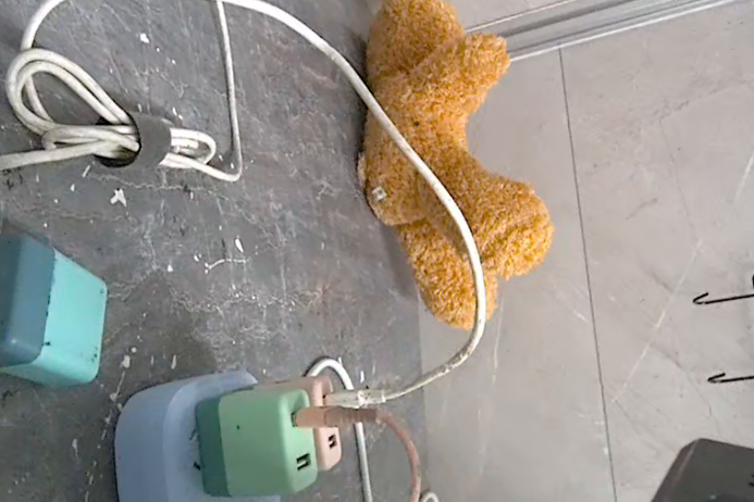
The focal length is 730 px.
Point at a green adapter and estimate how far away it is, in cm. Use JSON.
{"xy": [257, 452], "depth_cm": 30.9}
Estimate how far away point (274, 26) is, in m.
0.54
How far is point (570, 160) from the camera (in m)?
0.83
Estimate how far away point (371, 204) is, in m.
0.67
